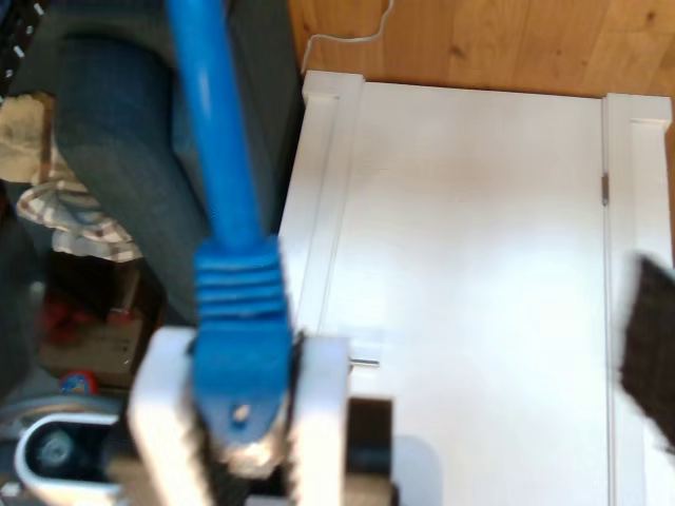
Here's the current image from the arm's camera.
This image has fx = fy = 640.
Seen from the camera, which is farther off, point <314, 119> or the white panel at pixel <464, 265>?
point <314, 119>
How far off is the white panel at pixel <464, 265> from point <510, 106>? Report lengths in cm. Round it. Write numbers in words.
fifty-five centimetres
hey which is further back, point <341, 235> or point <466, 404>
point <341, 235>
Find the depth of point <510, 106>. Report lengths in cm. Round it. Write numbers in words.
one hundred ninety-five centimetres
